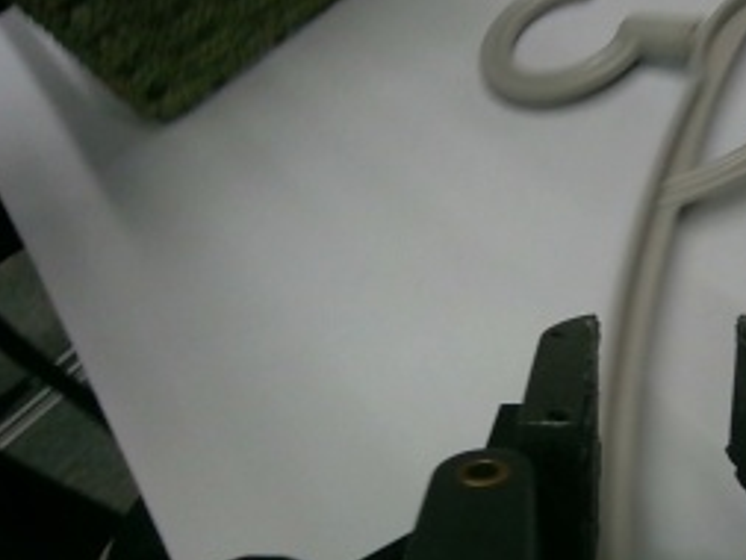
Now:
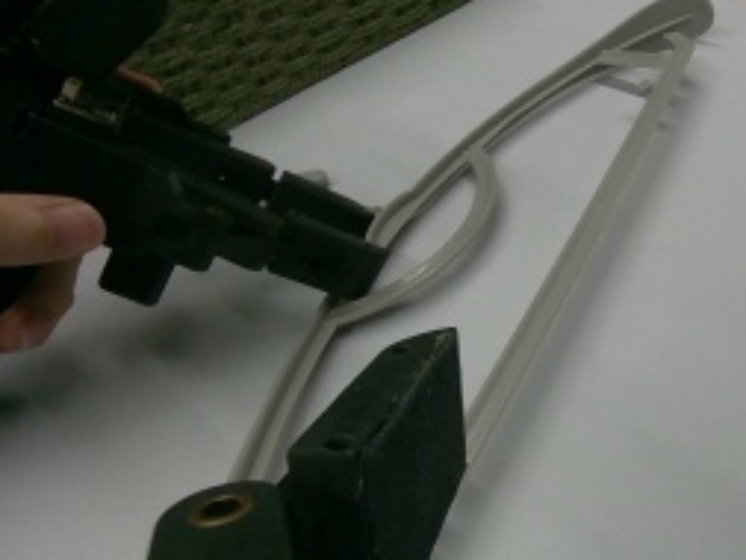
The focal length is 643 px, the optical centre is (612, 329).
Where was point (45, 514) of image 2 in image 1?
[355, 445]
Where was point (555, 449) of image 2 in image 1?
out of view
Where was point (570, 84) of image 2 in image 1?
out of view
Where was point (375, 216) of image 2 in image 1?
[695, 26]
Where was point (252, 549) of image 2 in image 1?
on the gripper
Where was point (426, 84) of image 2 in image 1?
out of view
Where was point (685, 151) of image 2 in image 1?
out of view
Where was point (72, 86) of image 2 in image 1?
out of view
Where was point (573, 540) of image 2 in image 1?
out of view
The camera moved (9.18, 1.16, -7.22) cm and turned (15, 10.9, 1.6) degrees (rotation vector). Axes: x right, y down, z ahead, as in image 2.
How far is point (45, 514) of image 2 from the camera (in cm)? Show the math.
Same point in image 1: (355, 445)
Lens distortion: small
With the camera's turn undone = (355, 445) rotated by (-15, -10.9, -1.6) degrees = (171, 668)
Shift in y = 668 - 514 = 154 px
Pixels from centre = 668 - 329 = 339 px
Depth = (focal length * move down - pixels from centre * move ahead) / shift = (643 * 1.16 - 339 * (-7.22)) / 154 = (745.88 - (-2447.58)) / 154 = 3193.46 / 154 = 20.7 cm
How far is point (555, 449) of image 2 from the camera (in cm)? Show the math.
Same point in image 1: out of view, so can't triangulate
Depth by eye ≈ 20.7 cm
